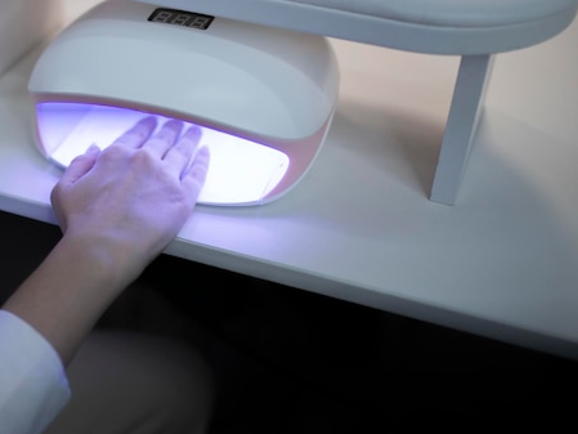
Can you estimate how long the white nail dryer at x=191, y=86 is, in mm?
roughly 208 mm
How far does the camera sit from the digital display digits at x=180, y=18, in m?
roughly 0.821 m
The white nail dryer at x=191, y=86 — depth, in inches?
roughly 30.8 in
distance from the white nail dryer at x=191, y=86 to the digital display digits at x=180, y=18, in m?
roughly 0.065 m
